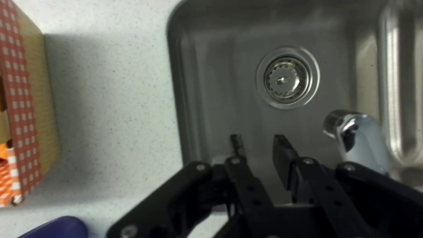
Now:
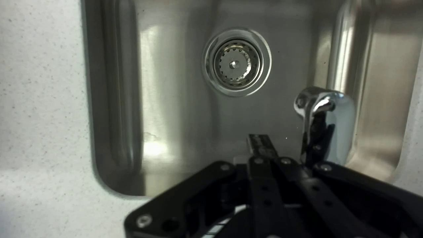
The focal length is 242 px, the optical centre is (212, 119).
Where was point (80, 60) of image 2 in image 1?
[170, 95]
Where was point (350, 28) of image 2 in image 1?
[394, 29]
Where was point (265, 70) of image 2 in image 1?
[314, 81]
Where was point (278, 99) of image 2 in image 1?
[330, 107]
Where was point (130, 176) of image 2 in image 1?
hidden
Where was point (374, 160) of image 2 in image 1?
out of view
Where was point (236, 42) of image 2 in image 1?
[282, 59]
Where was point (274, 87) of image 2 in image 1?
[325, 96]
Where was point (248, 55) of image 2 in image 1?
[295, 70]
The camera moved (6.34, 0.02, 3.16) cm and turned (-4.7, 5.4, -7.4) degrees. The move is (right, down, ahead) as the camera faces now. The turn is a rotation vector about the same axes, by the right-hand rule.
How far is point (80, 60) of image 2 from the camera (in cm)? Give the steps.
In image 1: (170, 95)
Lens distortion: small
Without the rotation = (170, 95) rotated by (4.7, -5.4, 7.4) degrees = (150, 67)
Parallax in x = 150 - 80 = 70 px
Pixels from centre = 150 - 212 = -62 px
Depth = (focal length * move right - pixels from centre * move ahead) / parallax = (242 * 6.34 - (-62) * 3.16) / 70 = (1534.28 - (-195.92)) / 70 = 1730.2 / 70 = 24.7 cm
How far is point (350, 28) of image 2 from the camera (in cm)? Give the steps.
In image 1: (394, 29)
Lens distortion: small
Without the rotation = (394, 29) rotated by (4.7, -5.4, 7.4) degrees = (376, 35)
Parallax in x = 376 - 350 = 26 px
Pixels from centre = 376 - 212 = 164 px
Depth = (focal length * move right - pixels from centre * move ahead) / parallax = (242 * 6.34 - 164 * 3.16) / 26 = (1534.28 - 518.24) / 26 = 1016.04 / 26 = 39.1 cm
